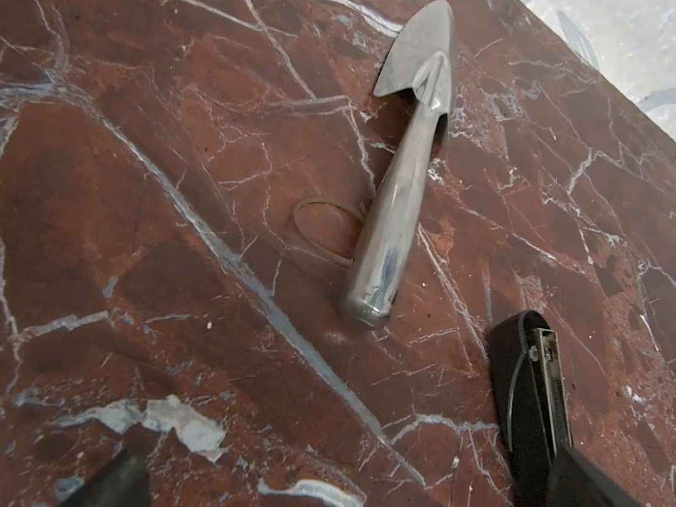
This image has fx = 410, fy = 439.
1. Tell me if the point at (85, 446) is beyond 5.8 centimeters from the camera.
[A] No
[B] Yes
B
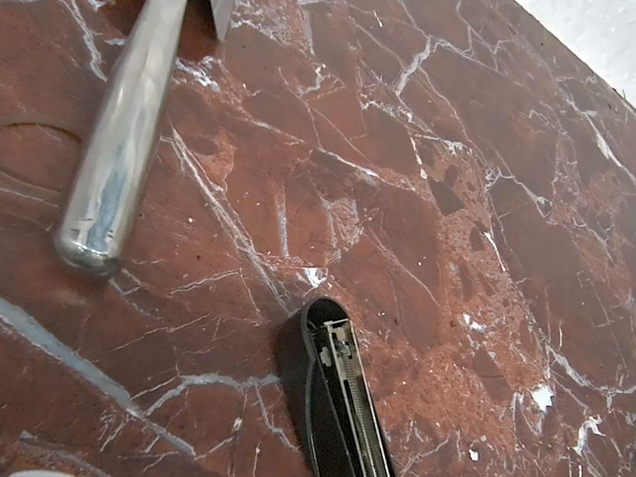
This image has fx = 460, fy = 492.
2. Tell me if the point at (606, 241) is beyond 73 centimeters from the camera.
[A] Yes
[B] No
B
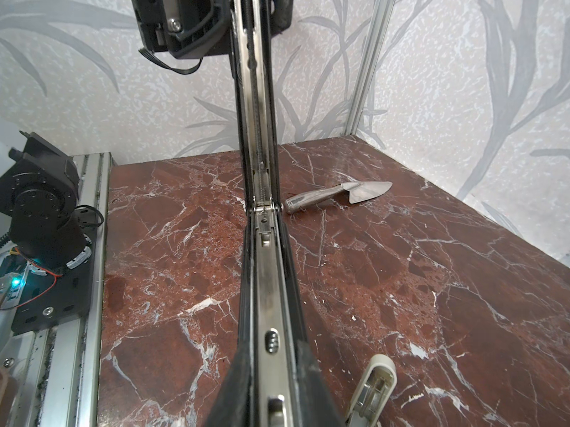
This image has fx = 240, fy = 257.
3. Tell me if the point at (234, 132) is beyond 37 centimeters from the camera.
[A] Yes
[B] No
A
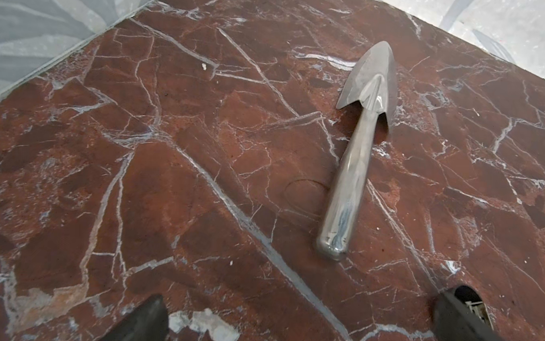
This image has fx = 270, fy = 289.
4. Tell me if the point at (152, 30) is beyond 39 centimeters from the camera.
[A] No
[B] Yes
A
